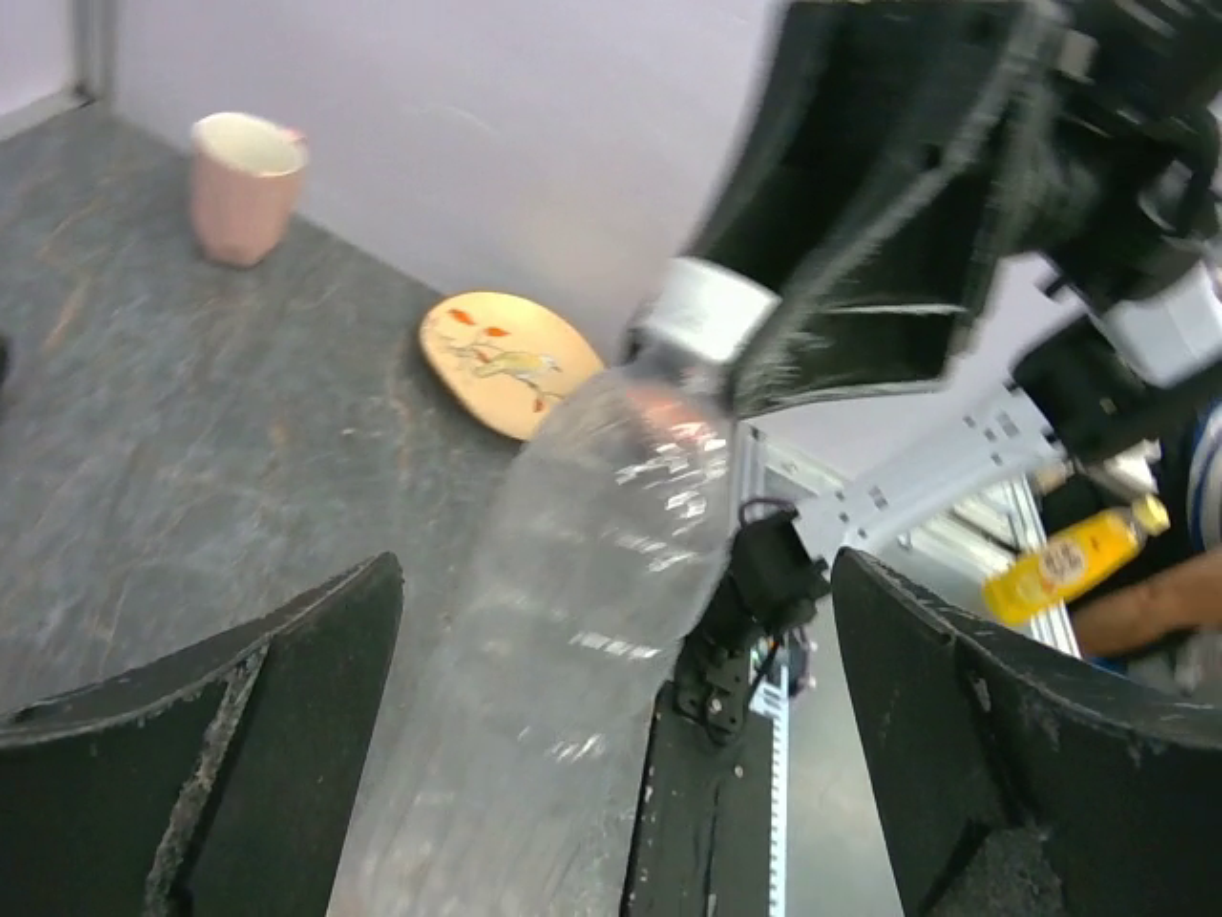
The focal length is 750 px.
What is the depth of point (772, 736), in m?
0.649
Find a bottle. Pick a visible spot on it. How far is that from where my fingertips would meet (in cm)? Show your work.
Where the fingertips would meet: at (614, 554), depth ~ 14.9 cm
Bottle: at (1093, 549), depth ~ 83.0 cm
Ahead = object depth - fingertip depth = 83.0 - 14.9 = 68.1 cm
Right of the fingertips ~ 52.9 cm
Down from the fingertips ~ 8.0 cm
Straight-line distance = sqrt(ahead**2 + right**2 + down**2) = sqrt(68.1**2 + 52.9**2 + 8.0**2) = 86.6 cm
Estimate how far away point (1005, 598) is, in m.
0.908
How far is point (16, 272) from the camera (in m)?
0.572
